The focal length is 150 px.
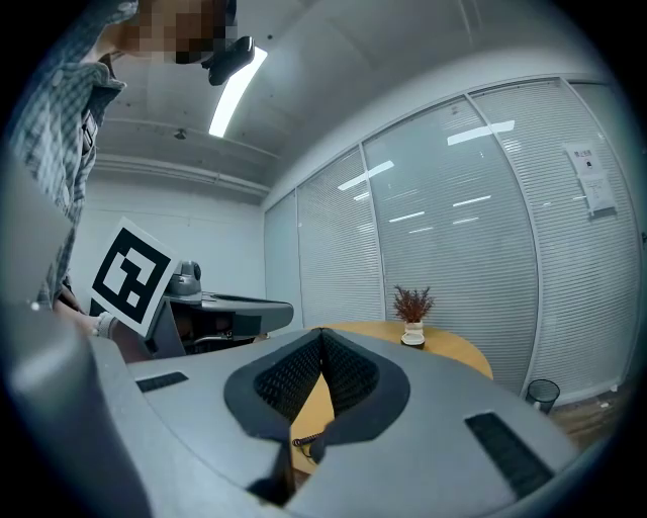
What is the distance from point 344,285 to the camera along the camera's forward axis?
4.458 ft

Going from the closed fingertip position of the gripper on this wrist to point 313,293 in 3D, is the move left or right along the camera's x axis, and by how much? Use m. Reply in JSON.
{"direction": "left", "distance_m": 0.109}

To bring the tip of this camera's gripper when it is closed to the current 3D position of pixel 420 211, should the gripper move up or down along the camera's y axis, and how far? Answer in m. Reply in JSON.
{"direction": "up", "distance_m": 0.352}

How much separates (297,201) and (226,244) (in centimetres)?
139.5

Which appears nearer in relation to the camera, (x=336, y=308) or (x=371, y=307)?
(x=371, y=307)

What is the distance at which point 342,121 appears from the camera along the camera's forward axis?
143.5 centimetres

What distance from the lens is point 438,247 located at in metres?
0.844

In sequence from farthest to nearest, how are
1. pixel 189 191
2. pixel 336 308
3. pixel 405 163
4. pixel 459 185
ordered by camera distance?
1. pixel 189 191
2. pixel 336 308
3. pixel 405 163
4. pixel 459 185

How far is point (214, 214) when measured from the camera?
7.176 feet

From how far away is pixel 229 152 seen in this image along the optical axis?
6.848 feet

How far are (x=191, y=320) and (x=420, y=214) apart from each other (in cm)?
117.6

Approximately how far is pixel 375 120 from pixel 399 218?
1033 mm

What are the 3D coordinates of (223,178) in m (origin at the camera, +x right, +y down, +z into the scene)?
(-1.522, -1.166, 1.921)

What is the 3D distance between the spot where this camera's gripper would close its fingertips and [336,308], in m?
1.389

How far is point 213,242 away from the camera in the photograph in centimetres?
213.2

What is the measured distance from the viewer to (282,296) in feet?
6.889

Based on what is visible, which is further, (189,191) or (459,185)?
(189,191)

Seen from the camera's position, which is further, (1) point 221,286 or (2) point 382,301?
(1) point 221,286

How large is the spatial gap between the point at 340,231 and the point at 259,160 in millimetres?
2294

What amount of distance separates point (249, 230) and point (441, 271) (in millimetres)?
2719

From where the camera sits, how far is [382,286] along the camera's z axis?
1.092 m

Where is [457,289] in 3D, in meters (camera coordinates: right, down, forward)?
(0.813, 0.210, 0.747)

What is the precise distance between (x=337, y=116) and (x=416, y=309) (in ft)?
7.073

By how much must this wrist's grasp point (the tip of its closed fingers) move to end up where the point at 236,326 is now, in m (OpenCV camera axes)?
(-0.066, 0.005, 0.003)

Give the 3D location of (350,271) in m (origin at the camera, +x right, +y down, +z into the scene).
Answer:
(0.227, 0.142, 1.322)

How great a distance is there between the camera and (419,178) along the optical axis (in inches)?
36.29

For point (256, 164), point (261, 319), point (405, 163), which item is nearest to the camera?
point (261, 319)
